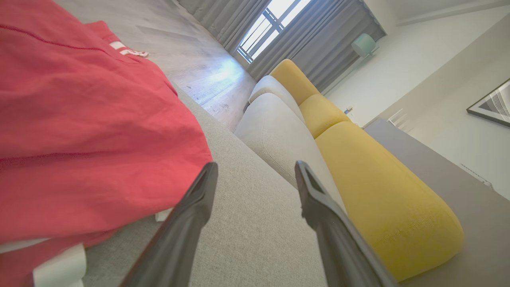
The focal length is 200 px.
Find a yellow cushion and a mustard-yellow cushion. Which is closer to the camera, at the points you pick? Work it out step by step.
Yellow cushion: pixel (406, 222), depth ≈ 70.9 cm
Mustard-yellow cushion: pixel (285, 73), depth ≈ 267.0 cm
Compare the depths: 70.9 < 267.0
Answer: yellow cushion
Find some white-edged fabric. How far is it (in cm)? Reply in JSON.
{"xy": [268, 85], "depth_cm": 184.6}
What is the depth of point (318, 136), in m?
1.711
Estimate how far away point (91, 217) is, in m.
0.120
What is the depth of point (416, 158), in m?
1.207
